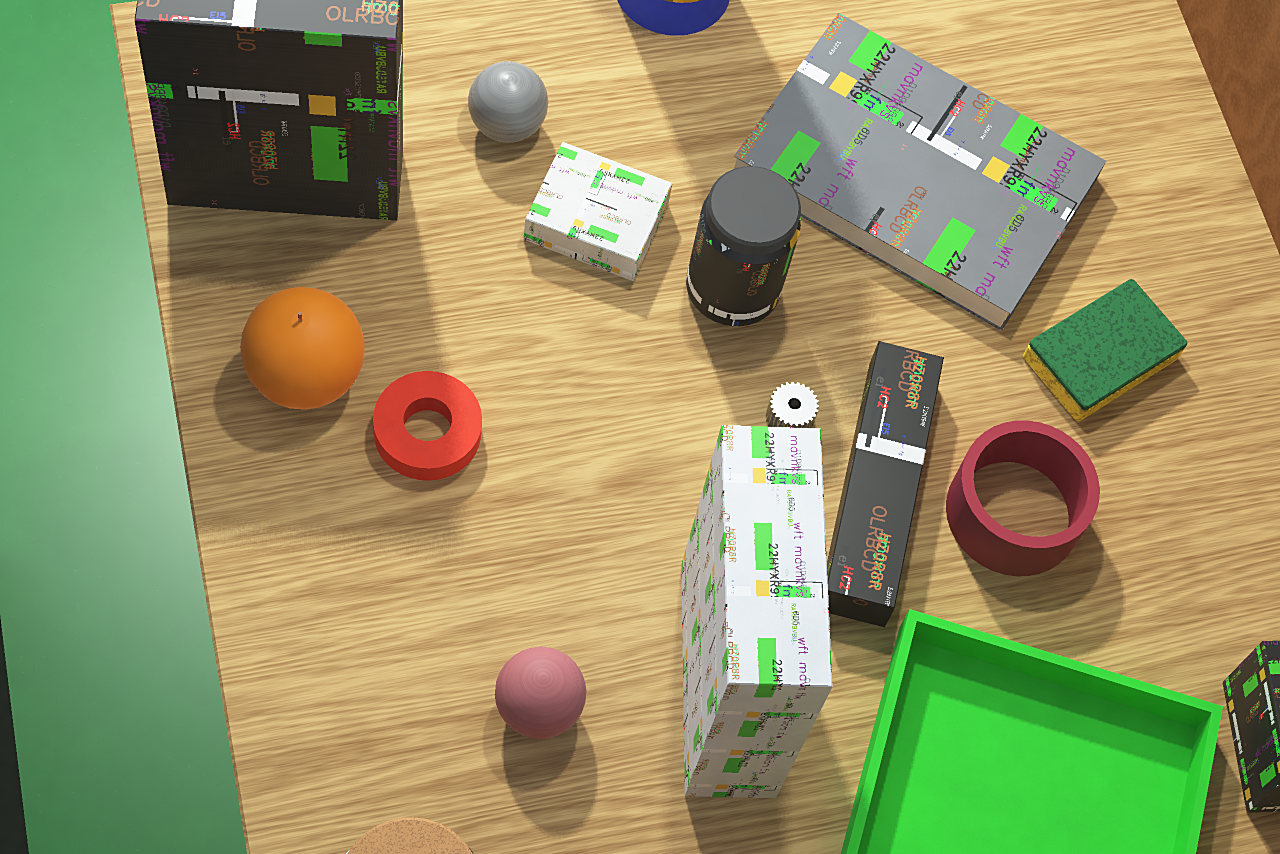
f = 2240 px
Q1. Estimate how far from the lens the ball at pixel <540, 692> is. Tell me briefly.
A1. 4.5 ft or so.

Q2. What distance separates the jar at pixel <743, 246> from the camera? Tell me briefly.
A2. 4.8 ft.

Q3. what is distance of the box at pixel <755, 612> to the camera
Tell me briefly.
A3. Roughly 4.0 ft.

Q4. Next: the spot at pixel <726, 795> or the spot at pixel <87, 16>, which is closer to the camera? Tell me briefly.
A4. Should be the spot at pixel <726, 795>.

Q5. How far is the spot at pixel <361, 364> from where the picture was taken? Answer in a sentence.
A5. The spot at pixel <361, 364> sits about 4.8 ft away.

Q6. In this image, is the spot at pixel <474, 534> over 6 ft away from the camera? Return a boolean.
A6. False

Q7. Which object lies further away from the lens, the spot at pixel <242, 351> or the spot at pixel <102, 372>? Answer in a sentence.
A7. The spot at pixel <102, 372> is further.

